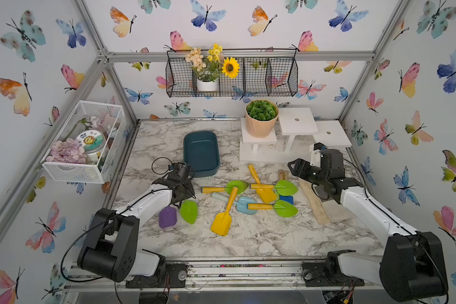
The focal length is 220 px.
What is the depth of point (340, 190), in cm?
60.1
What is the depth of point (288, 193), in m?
0.949
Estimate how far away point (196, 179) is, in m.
1.004
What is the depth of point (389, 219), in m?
0.479
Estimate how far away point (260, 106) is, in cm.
87.6
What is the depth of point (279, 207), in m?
0.891
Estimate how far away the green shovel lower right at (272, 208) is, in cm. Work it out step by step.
Real size ≈ 20.9 cm
Opposite edges: (248, 208), (296, 208)
Size in pixels = 296 - 248 = 48 px
Depth = focal length × real size / size in pixels = 220 × 20.9 / 48 = 95.8 cm
